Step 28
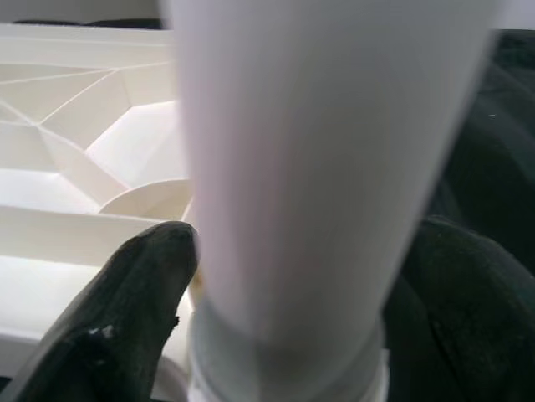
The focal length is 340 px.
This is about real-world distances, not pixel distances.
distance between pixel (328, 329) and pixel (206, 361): 1.3 in.
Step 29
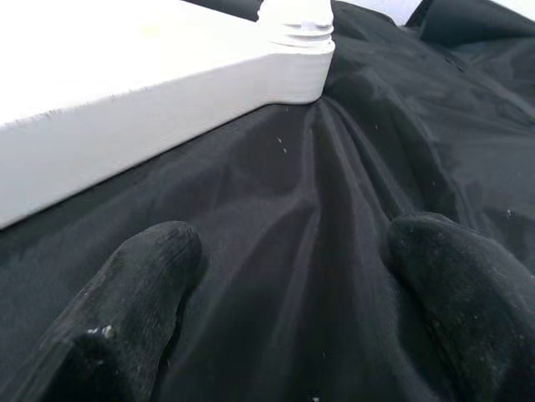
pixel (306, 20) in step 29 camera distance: 6.7 in.
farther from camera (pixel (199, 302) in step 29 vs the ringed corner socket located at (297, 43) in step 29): The ringed corner socket located at (297, 43) in step 29.
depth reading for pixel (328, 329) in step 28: 2.7 in.
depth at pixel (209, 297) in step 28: 3.1 in.
